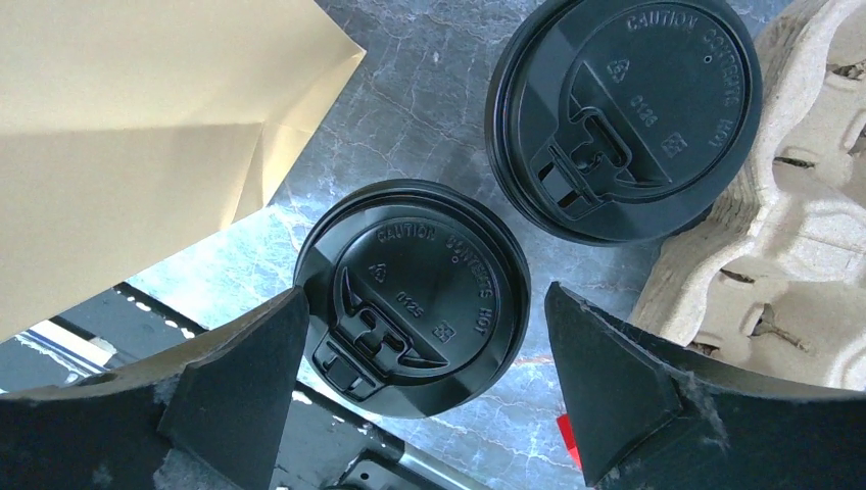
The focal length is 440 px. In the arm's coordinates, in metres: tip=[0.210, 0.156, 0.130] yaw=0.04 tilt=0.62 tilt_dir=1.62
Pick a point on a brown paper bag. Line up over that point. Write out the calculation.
Brown paper bag: pixel (166, 96)
Going straight down, the gripper lands at: (426, 296)
Error right in the image ≈ -0.068 m
Error up in the image ≈ 0.064 m
Image right, in the arm's axes = (cos(yaw), sin(yaw)) = (cos(0.04), sin(0.04)) = (0.999, 0.040)
Image up, in the arm's axes = (-sin(yaw), cos(yaw)) = (-0.040, 0.999)
Move = error right * image right + error up * image up = -0.068 * (0.999, 0.040) + 0.064 * (-0.040, 0.999) = (-0.070, 0.061) m
Goal = tip + move = (0.210, 0.156) + (-0.070, 0.061) = (0.140, 0.217) m
Distance to move = sqrt((-0.070)^2 + 0.061^2) = 0.093 m
Already lined up (within 0.02 m)? 0.093 >= 0.02, so no
